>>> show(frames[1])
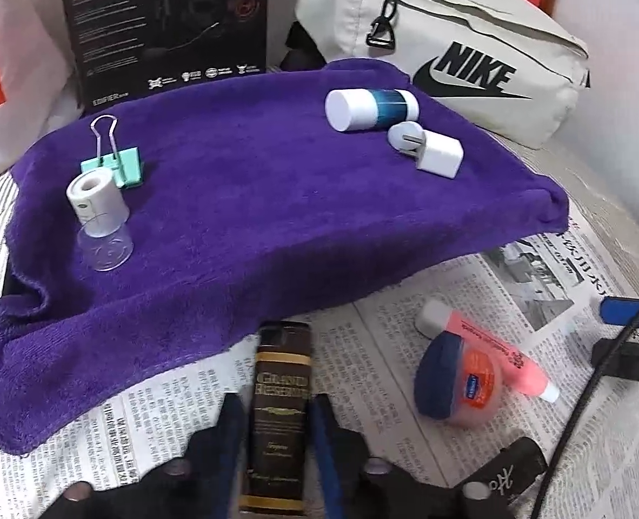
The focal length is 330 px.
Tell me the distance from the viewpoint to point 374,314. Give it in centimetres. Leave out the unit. 15.2
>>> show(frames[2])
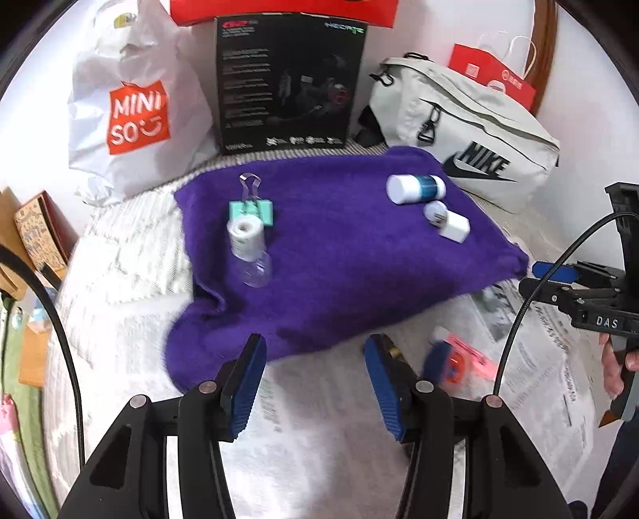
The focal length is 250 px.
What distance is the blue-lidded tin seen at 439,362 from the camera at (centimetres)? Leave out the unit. 15.7
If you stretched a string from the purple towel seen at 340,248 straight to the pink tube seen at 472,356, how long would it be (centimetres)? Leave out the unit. 15.8
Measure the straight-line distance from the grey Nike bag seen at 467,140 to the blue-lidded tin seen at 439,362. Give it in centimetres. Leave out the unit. 33.1
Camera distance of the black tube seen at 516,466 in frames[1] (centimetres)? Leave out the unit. 9.8
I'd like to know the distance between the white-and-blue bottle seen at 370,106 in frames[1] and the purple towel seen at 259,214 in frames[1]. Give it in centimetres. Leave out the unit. 13.7
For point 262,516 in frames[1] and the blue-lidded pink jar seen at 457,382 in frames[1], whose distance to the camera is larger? blue-lidded pink jar seen at 457,382 in frames[1]
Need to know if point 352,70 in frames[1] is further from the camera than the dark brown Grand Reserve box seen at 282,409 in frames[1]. yes
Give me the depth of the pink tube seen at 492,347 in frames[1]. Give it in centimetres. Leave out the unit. 13.2
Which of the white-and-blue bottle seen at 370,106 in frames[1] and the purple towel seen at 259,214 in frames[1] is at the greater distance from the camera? white-and-blue bottle
